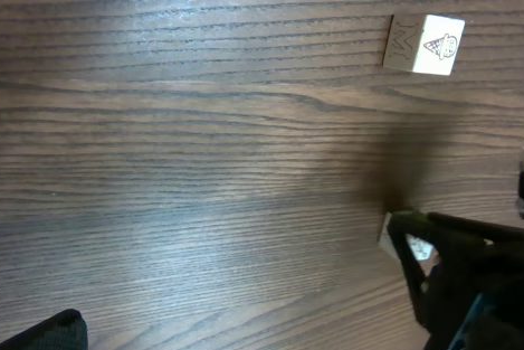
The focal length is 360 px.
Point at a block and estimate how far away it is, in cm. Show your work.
Location: (424, 35)
Endpoints: (389, 37), (458, 49)
Span in the image = √((458 − 389)² + (49 − 37)²) = 70 px
Real span ≈ 4.0 cm
Depth = focal length × real span ÷ span in the image = 360 × 4.0 ÷ 70 = 20.6 cm
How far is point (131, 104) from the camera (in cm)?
18.7
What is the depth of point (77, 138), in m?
0.185
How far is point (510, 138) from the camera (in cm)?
30.5
